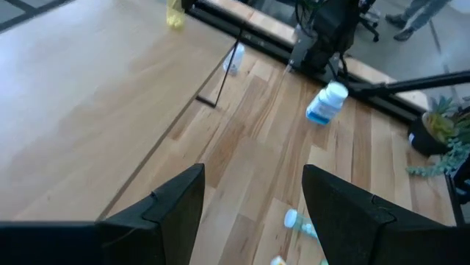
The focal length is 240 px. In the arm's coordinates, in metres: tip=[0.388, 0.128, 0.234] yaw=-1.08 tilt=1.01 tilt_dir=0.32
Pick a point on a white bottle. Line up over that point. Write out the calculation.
White bottle: at (324, 107)
Going straight down, the gripper lands at: (216, 233)
Error right in the picture ≈ 0.223 m
Error up in the picture ≈ 0.277 m
Picture right, in the arm's axes = (cos(yaw), sin(yaw)) = (cos(-1.08), sin(-1.08)) = (0.471, -0.882)
Picture up, in the arm's axes = (-sin(yaw), cos(yaw)) = (0.882, 0.471)
Move = error right * picture right + error up * picture up = 0.223 * (0.471, -0.882) + 0.277 * (0.882, 0.471) = (0.349, -0.066) m
New position = tip + move = (0.388, 0.128) + (0.349, -0.066) = (0.737, 0.062) m
Distance to move = sqrt(0.349^2 + (-0.066)^2) = 0.355 m
Lined up to begin with (within 0.02 m)? 0.355 >= 0.02, so no
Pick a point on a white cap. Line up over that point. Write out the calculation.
White cap: at (291, 214)
Going straight down, the gripper lands at: (216, 233)
Error right in the picture ≈ 0.136 m
Error up in the picture ≈ 0.068 m
Picture right, in the arm's axes = (cos(yaw), sin(yaw)) = (cos(-1.08), sin(-1.08)) = (0.471, -0.882)
Picture up, in the arm's axes = (-sin(yaw), cos(yaw)) = (0.882, 0.471)
Move = error right * picture right + error up * picture up = 0.136 * (0.471, -0.882) + 0.068 * (0.882, 0.471) = (0.124, -0.088) m
New position = tip + move = (0.388, 0.128) + (0.124, -0.088) = (0.512, 0.040) m
Distance to move = sqrt(0.124^2 + (-0.088)^2) = 0.152 m
Lined up to begin with (within 0.02 m)? 0.152 >= 0.02, so no
